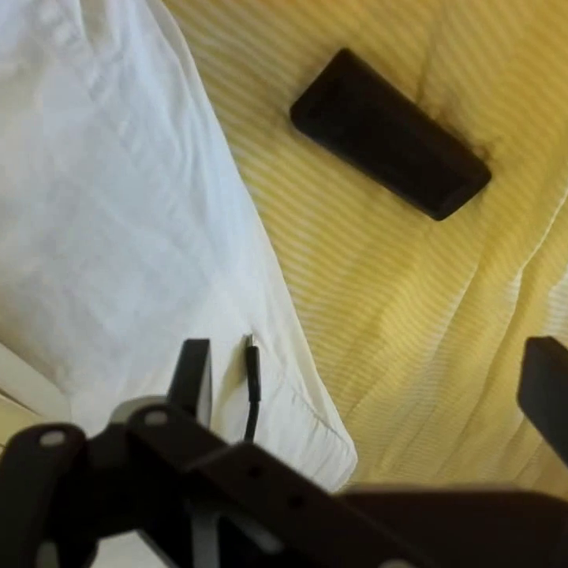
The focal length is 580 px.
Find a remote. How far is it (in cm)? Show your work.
Pixel: (390, 135)
Opposite edges: (365, 174), (418, 109)
Apparent size = √((418 − 365)² + (174 − 109)²) = 84 px
Physical size ≈ 5.3 cm
Distance from the camera = focal length × physical size / apparent size = 580 × 5.3 / 84 = 36.6 cm
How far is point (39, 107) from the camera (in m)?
0.164
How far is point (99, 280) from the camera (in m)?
0.192
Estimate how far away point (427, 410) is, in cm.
61.9
